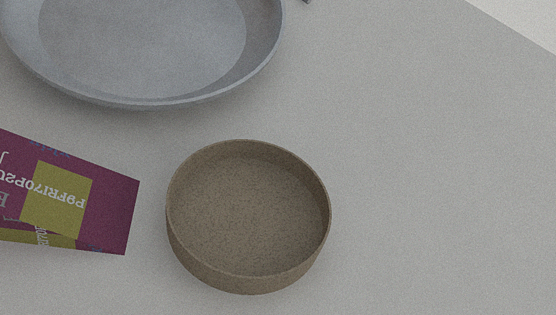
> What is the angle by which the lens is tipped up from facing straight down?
~39°
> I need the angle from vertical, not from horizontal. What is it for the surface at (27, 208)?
~67°
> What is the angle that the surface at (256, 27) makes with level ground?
~28°
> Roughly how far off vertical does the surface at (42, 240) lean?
~0°
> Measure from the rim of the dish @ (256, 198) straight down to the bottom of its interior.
~1.5 cm
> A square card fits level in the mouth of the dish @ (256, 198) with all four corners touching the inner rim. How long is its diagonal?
~8.7 cm
